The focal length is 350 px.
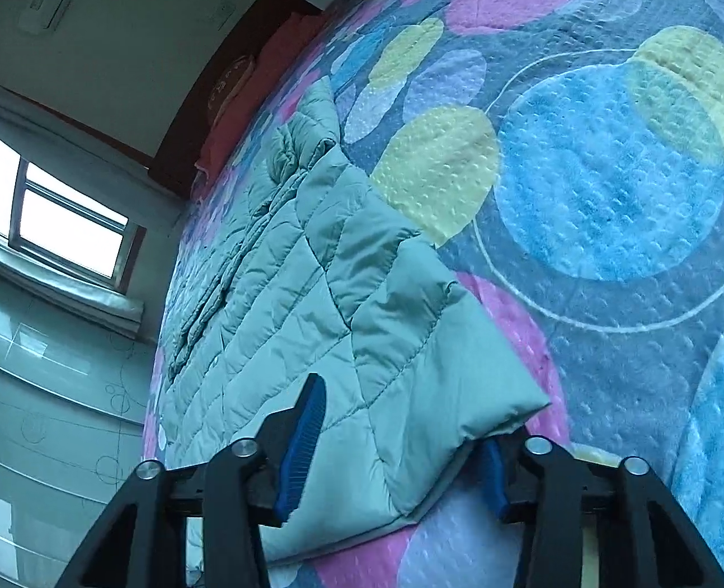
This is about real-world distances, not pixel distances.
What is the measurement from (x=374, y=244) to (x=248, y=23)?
192.3 cm

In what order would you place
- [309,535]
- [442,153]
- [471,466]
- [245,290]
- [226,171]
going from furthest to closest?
[226,171] > [245,290] > [442,153] > [309,535] > [471,466]

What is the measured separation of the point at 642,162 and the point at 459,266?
0.09 meters

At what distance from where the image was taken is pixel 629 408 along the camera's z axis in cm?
7.2

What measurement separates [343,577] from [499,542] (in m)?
0.08

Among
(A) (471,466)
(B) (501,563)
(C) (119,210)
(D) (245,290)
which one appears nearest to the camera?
(B) (501,563)

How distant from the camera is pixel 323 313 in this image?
0.20m

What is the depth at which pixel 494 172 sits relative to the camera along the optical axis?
0.479 ft

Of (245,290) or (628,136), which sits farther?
(245,290)

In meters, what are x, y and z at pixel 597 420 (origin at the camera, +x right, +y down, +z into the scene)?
(0.068, 0.038, 0.078)

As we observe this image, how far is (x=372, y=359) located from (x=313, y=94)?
0.34m

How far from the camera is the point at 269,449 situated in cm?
8.0

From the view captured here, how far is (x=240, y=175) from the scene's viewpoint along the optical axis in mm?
725

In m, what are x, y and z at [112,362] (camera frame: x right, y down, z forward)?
(-1.933, 0.514, 2.077)

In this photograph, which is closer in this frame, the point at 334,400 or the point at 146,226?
the point at 334,400

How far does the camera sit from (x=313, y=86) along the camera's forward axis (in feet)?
1.20

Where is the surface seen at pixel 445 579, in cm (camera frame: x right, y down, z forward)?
(2.6, 9.9, 8.5)

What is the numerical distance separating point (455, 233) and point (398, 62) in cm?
23.0

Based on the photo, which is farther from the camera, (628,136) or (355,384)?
(355,384)

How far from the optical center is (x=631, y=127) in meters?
0.09

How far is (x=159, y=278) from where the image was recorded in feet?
7.21

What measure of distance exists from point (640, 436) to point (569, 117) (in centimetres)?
13.2

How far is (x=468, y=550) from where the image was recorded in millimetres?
86
